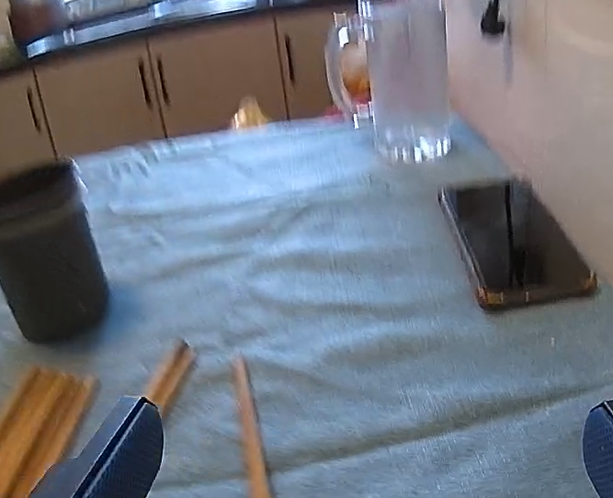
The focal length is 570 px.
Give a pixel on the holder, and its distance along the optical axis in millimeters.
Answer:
(43,250), 326 millimeters

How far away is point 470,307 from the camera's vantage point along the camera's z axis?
0.333m

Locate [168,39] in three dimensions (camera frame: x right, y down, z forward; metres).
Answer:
(-0.395, -0.577, 1.470)

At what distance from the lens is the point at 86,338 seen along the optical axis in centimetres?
35.6

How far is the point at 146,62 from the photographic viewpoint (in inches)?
58.90

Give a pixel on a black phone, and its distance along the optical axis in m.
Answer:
(512, 245), 0.368 m

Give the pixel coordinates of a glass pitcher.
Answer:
(406,89)

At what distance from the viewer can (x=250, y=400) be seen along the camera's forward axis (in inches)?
11.42

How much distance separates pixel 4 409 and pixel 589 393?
0.328 metres

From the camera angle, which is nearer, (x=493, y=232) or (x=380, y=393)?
(x=380, y=393)

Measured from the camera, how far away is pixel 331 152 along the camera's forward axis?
1.899 feet

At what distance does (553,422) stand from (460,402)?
48 millimetres

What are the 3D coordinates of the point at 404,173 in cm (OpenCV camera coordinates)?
(9.1, -7.0, 51.6)

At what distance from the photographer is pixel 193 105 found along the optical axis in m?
1.570

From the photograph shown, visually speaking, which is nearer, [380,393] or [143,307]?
[380,393]

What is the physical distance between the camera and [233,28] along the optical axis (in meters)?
1.466

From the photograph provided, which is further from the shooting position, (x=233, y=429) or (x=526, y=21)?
(x=526, y=21)

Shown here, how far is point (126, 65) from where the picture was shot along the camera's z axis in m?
1.498

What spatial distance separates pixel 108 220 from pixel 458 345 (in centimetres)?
35.0

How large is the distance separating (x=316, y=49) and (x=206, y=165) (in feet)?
3.381
